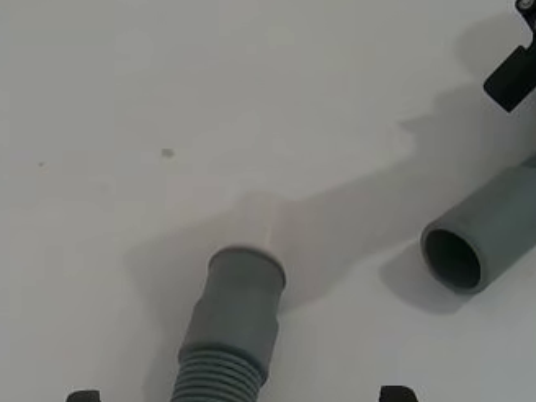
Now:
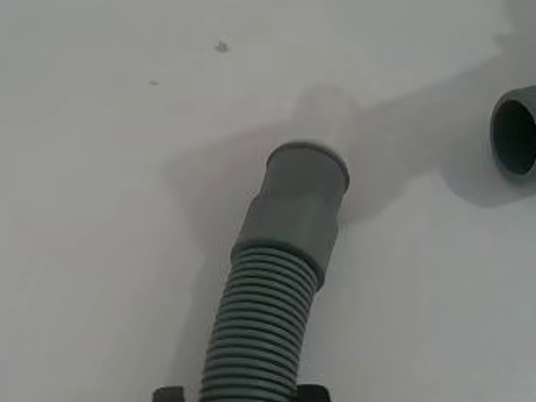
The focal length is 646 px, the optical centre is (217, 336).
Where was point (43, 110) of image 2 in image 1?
out of view
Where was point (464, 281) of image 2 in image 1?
[399, 364]
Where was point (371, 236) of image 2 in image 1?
[311, 325]
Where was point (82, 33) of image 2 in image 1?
[36, 144]
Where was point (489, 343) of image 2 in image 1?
out of view
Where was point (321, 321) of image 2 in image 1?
out of view
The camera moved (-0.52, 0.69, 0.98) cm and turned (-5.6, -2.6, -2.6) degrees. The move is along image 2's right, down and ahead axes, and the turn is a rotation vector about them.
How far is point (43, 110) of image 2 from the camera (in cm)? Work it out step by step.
Match in image 1: out of view, so can't triangulate
Estimated depth ≈ 17.5 cm
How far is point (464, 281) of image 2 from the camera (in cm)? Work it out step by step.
Match in image 1: (399, 364)
Lens distortion: small
With the camera's turn undone = (399, 364) rotated by (5.6, 2.6, 2.6) degrees = (431, 310)
Parallax in x = 431 − 464 = -33 px
Pixels from centre = 431 − 217 = 214 px
Depth = (focal length × move right − pixels from centre × move ahead) ÷ parallax = (646 × (-0.52) − 214 × 0.98) ÷ (-33) = (-335.92 − 209.72) ÷ (-33) = -545.64 ÷ (-33) = 16.5 cm
